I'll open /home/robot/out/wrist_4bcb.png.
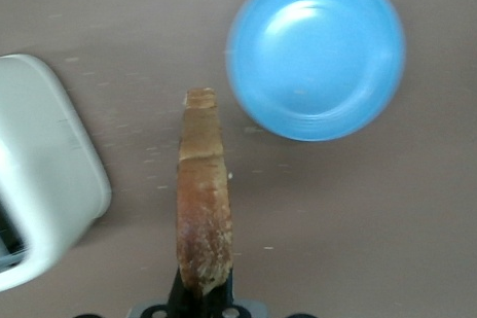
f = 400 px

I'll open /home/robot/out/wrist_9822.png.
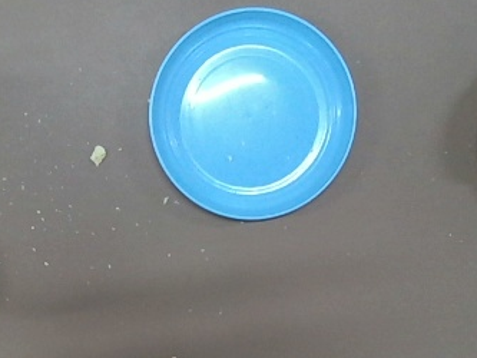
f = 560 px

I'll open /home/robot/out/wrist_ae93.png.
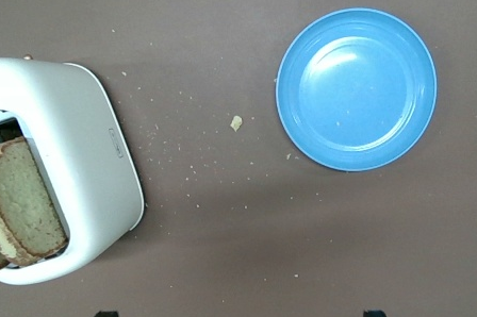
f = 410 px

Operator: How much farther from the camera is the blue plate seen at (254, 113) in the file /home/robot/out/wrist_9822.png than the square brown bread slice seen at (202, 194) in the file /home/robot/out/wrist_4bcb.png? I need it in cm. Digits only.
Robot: 41
